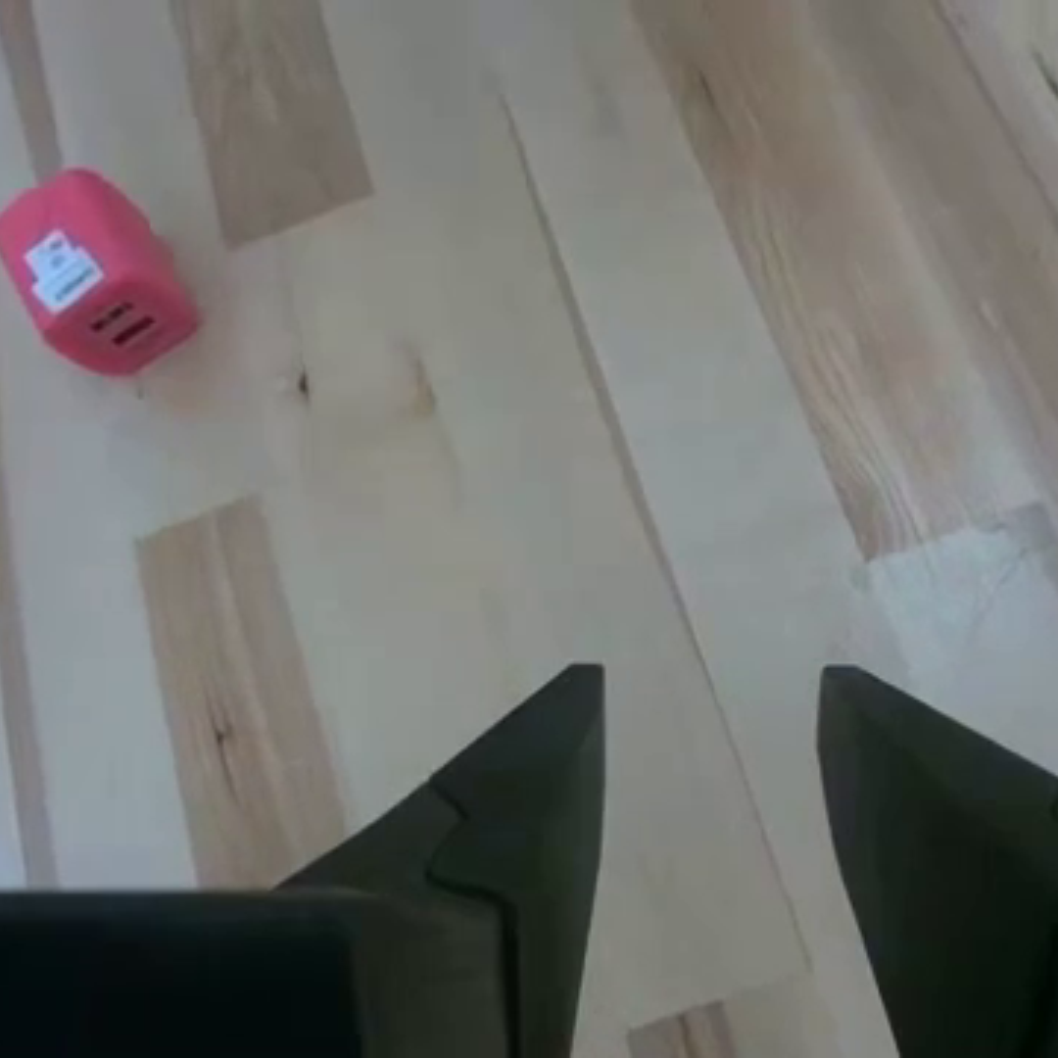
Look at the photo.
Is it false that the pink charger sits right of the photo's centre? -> yes
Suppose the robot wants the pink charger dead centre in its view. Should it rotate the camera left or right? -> left
